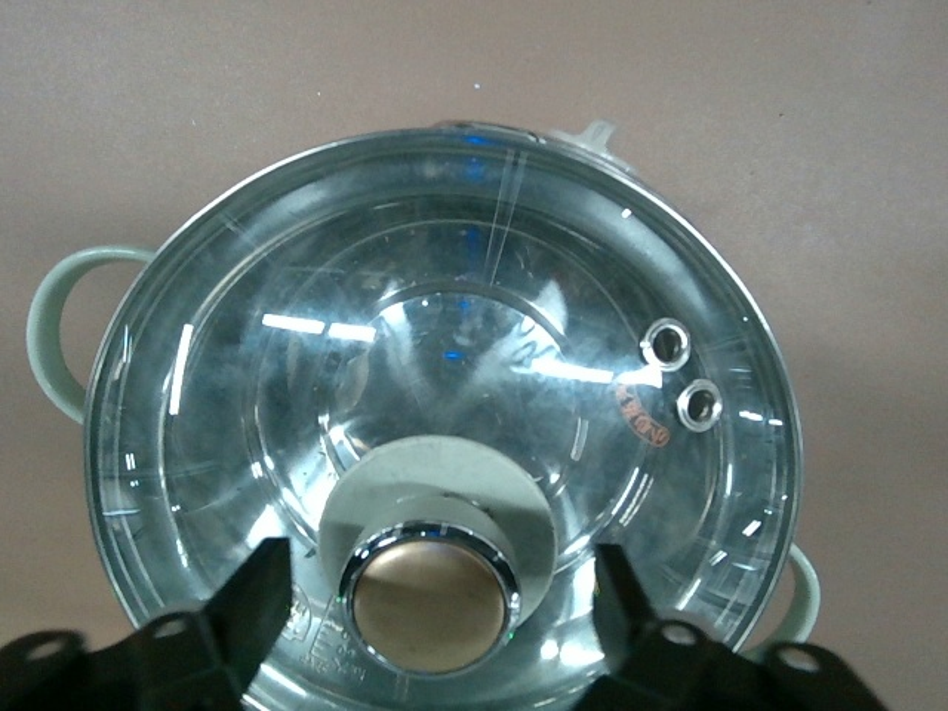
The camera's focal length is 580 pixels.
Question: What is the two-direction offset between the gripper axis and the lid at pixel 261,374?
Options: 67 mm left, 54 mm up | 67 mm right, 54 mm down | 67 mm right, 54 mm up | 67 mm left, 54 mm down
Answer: 67 mm left, 54 mm up

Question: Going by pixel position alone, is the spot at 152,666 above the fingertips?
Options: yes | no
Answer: no

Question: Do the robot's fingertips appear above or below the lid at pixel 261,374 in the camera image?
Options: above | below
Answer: below

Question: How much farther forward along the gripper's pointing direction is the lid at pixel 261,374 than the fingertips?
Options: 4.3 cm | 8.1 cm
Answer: 4.3 cm

